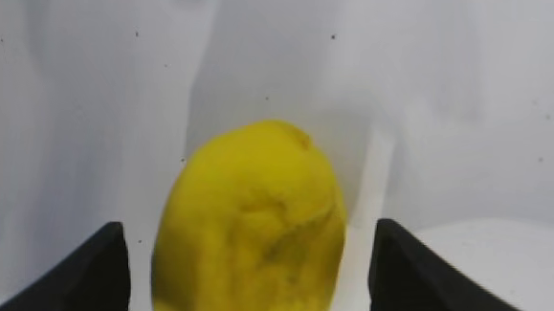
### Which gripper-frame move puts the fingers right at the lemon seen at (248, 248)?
Right 0.001 m / up 0.006 m / back 0.007 m.

